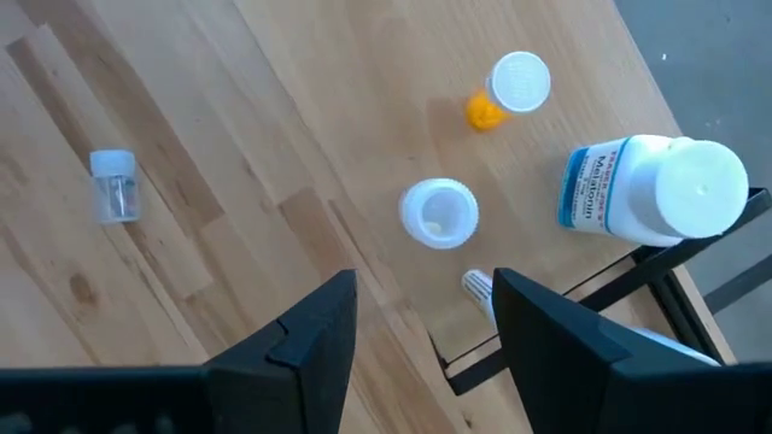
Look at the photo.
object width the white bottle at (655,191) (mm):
48
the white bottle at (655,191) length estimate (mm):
82
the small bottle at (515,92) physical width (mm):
23
